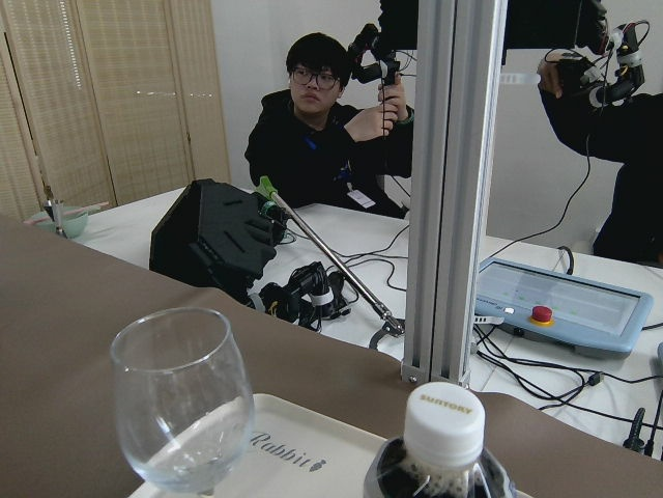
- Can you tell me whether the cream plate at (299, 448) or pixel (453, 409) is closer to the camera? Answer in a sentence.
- Of the two, the cream plate at (299, 448) and pixel (453, 409), the one nearest the camera is pixel (453, 409).
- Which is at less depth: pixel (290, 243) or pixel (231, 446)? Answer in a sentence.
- Of pixel (290, 243) and pixel (231, 446), nearest the camera position is pixel (231, 446).
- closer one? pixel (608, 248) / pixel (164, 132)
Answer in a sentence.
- Of pixel (608, 248) and pixel (164, 132), the camera is closer to pixel (608, 248).
